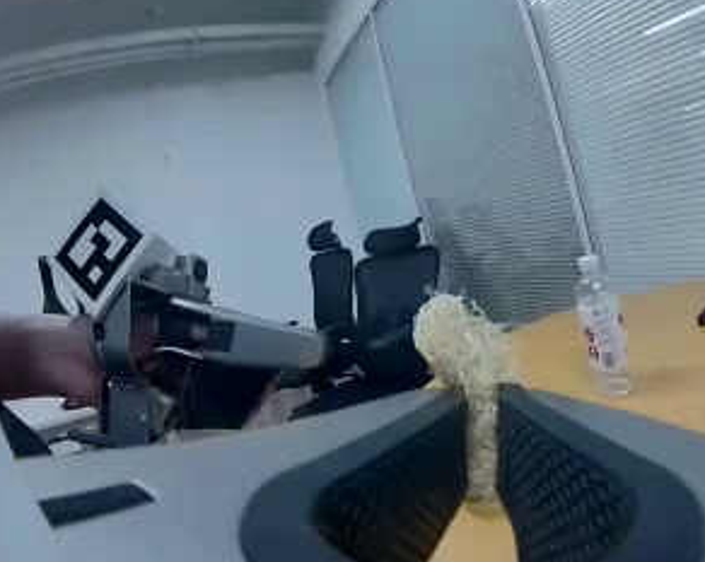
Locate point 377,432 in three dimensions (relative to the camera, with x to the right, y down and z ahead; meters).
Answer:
(0.005, 0.036, 0.087)

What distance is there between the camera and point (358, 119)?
2.540 m

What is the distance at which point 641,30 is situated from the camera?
0.604m

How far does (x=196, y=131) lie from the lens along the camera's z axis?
2.927m

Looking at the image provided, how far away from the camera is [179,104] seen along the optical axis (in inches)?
113.69

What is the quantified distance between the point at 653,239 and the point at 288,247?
8.799 ft

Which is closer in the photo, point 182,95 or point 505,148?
point 505,148

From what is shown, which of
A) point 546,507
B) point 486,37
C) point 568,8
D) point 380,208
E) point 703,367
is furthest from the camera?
point 380,208

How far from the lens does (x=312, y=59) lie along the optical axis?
3.042m

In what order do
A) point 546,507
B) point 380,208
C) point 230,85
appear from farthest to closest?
point 230,85 → point 380,208 → point 546,507

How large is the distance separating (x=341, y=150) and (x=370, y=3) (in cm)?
127.5

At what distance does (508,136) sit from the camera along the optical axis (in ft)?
4.076

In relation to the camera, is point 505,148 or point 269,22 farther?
point 269,22

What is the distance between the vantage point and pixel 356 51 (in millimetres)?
2294

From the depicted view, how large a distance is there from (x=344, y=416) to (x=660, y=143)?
3.472ft

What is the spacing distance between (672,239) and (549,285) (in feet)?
1.928

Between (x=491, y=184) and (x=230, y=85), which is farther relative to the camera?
(x=230, y=85)

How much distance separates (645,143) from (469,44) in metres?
0.908

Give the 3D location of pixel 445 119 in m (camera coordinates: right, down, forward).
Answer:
(0.410, -0.772, 1.595)

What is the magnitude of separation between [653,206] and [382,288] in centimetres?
125.5

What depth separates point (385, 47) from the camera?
1.929 meters

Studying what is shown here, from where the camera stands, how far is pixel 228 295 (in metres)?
3.036

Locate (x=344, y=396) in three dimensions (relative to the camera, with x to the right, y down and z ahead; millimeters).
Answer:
(-47, 472, 1552)
